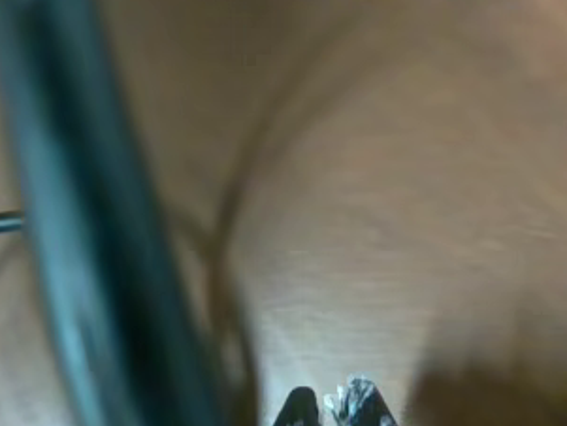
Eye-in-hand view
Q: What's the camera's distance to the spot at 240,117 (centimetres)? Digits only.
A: 15.1
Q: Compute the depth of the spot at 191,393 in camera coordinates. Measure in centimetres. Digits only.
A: 13.4
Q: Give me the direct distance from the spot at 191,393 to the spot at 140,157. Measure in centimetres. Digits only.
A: 5.9
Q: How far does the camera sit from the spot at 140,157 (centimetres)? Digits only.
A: 15.4
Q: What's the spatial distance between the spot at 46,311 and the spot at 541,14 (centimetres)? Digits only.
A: 13.6
